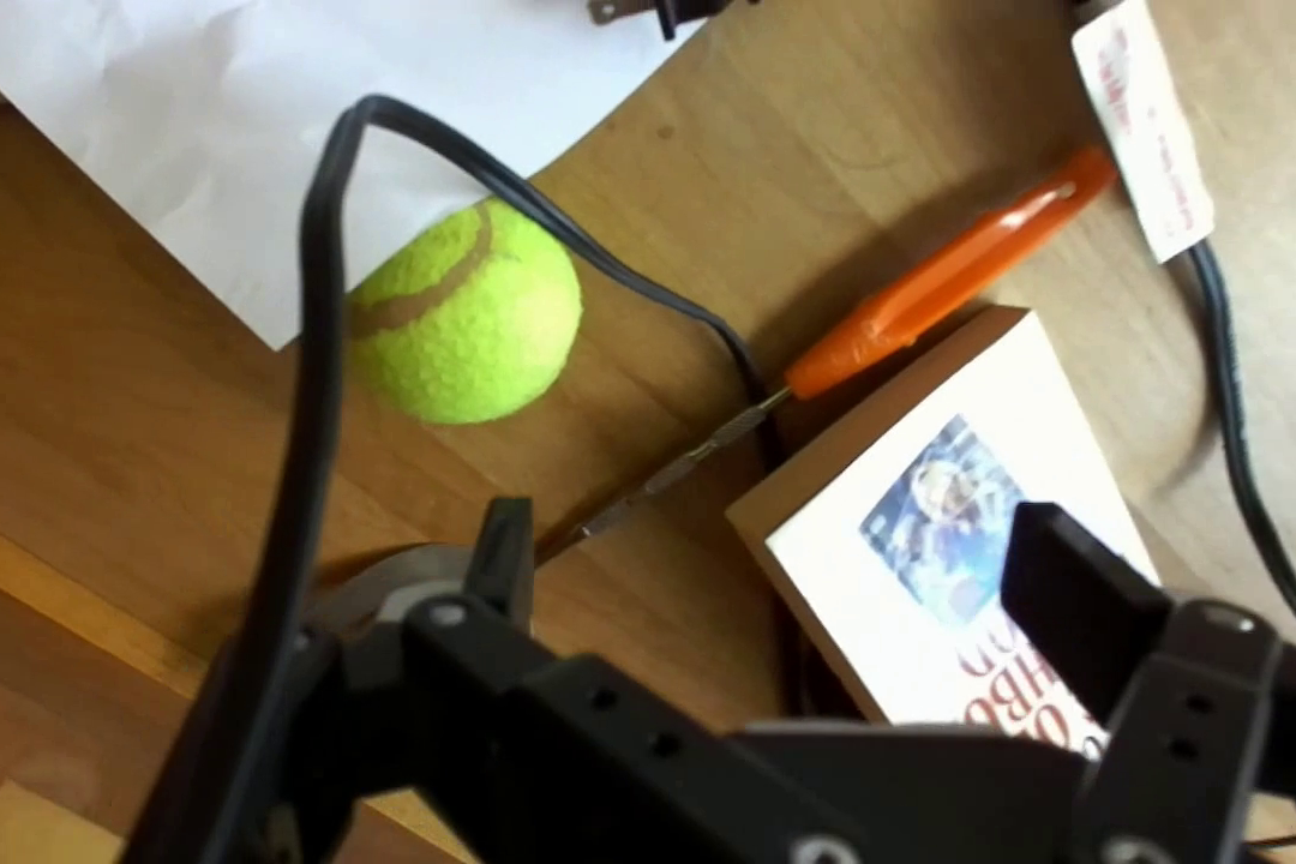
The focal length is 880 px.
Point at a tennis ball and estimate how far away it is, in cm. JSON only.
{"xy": [466, 307], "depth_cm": 20.7}
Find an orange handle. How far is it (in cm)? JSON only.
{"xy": [1000, 241], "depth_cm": 25.0}
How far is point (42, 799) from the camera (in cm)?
15.9
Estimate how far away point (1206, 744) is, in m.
0.085
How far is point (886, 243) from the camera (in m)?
0.261
